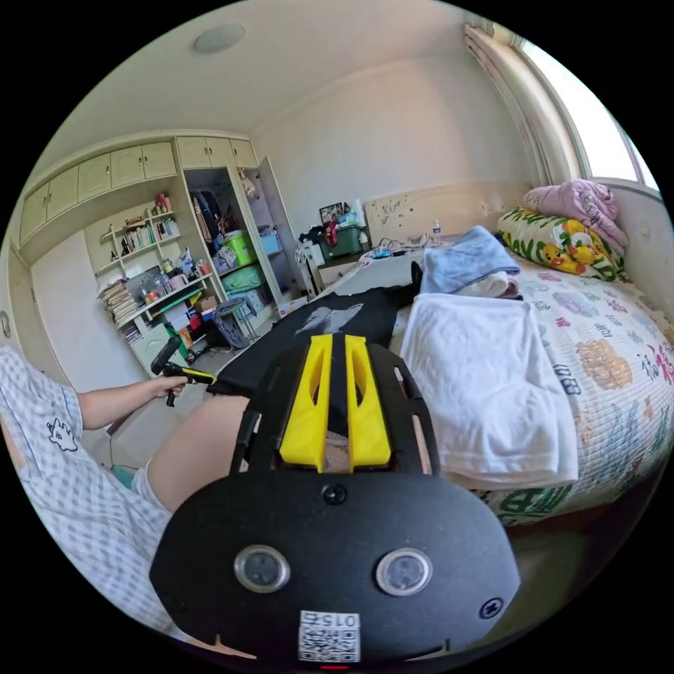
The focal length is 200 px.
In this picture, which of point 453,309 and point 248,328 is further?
point 248,328

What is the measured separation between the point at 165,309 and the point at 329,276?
2.804 m

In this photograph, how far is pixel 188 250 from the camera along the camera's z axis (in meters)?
2.902

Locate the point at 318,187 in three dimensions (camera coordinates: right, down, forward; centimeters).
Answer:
(-40.3, -300.7, 319.9)

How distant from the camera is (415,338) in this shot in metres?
0.547

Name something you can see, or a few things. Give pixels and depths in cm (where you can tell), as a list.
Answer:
- folded blue cloth (467, 263): 72.9 cm
- white garment (484, 378)

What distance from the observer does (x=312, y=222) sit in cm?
366.2

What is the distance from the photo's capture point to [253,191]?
348.4 centimetres

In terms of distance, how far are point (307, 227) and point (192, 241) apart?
91.05 inches

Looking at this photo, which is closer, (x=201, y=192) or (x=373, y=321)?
(x=373, y=321)

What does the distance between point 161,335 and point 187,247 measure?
1836 mm

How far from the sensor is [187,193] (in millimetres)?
2231

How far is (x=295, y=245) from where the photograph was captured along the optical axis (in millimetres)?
4097

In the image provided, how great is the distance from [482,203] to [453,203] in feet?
1.667

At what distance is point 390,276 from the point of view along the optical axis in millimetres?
1582

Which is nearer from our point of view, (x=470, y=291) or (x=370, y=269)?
(x=470, y=291)

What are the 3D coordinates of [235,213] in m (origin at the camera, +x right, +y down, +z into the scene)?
(-2.245, -2.754, 3.452)

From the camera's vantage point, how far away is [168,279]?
7.878ft
